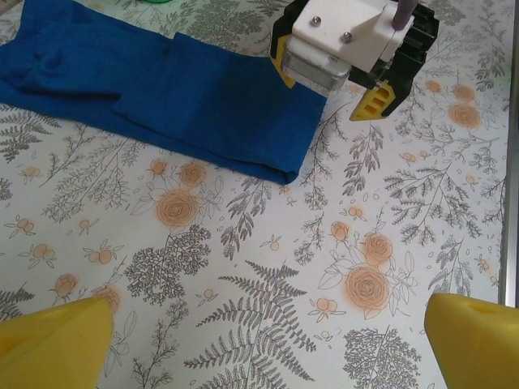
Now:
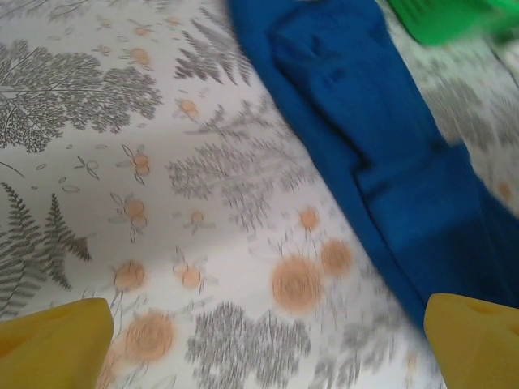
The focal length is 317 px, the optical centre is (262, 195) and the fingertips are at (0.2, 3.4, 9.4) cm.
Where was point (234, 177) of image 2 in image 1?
[92, 184]
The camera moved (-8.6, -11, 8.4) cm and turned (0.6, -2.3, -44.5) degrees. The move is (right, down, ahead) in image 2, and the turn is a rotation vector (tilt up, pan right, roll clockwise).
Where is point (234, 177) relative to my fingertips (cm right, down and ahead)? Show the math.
In image 1: (92, 184)
Lens distortion: small
With the camera's turn undone = (92, 184) rotated by (-0.6, 2.3, 44.5) degrees = (161, 78)
Shift in y = 78 - 177 = -99 px
Pixels from centre = 78 - 195 = -117 px
Depth = (focal length · move down - pixels from centre · move ahead) / shift = (317 · (-11) - (-117) · 8.4) / (-99) = (-3487 - (-982.8)) / (-99) = -2504.2 / (-99) = 25.3 cm
Right of the camera = (x - centre x) · depth / focal length = (234 - 262) · 25.3 / 317 = -2.2 cm
Down from the camera = (y - centre y) · depth / focal length = (177 - 195) · 25.3 / 317 = -1.4 cm
Offset = (right, down, depth) - fingertips = (-2.2, -1.4, 25.3) - (0.2, 3.4, 9.4) = (-2.4, -4.8, 15.9) cm
Between the fingers? no
